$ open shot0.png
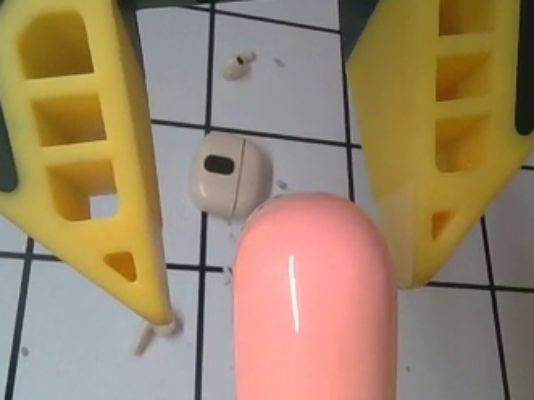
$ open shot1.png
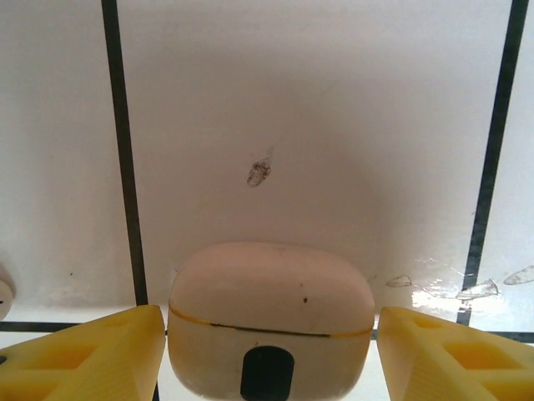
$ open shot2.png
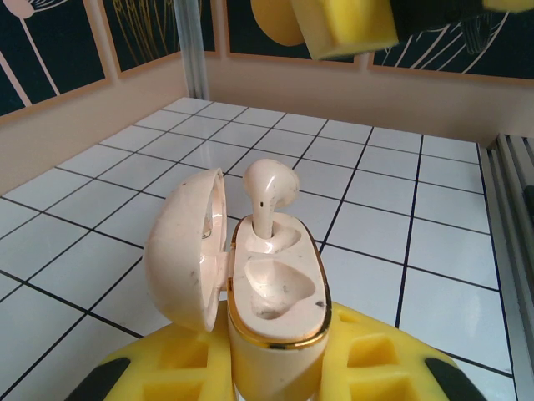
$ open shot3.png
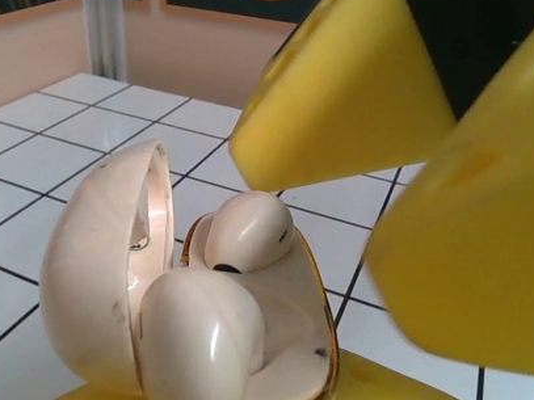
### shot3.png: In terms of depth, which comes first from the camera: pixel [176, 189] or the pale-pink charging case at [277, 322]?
the pale-pink charging case at [277, 322]

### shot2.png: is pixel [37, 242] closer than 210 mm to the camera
no

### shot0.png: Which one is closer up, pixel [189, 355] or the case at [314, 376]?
the case at [314, 376]

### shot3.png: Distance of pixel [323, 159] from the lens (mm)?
about 130 mm

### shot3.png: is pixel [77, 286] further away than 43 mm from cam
yes

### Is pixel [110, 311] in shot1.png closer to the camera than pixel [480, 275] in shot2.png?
yes

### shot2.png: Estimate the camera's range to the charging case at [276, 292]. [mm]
about 72 mm

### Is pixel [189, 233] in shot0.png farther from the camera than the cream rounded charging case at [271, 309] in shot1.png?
yes

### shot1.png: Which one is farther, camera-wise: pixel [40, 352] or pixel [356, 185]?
pixel [356, 185]

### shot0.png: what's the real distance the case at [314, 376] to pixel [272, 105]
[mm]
about 390 mm

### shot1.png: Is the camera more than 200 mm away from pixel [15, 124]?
no

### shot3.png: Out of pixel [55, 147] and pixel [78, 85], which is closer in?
pixel [55, 147]

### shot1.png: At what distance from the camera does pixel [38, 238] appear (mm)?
about 99 mm

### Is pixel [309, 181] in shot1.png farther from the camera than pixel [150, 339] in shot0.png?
no

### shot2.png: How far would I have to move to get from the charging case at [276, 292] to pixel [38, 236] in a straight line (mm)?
about 483 mm

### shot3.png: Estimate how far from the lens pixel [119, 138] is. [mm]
about 602 mm

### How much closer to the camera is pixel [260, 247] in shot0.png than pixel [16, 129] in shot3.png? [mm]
524 mm

